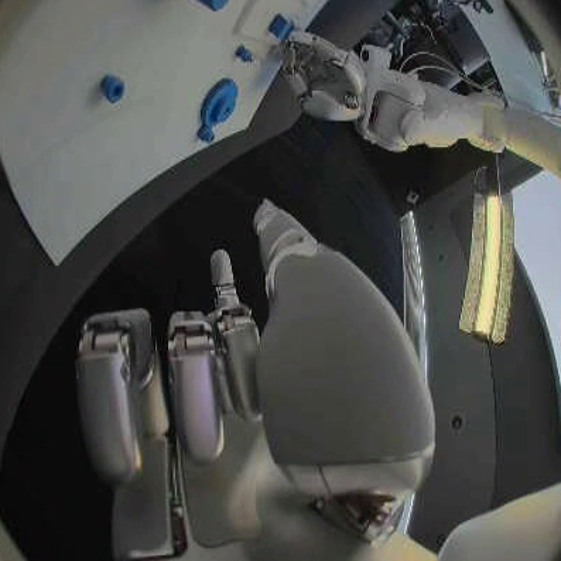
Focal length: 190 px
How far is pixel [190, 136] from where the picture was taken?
8.7 inches
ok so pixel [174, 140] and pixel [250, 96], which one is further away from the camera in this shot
pixel [250, 96]
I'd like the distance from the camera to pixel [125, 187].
6.6 inches
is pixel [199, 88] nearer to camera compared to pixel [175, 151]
yes
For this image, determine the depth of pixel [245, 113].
12.4 inches
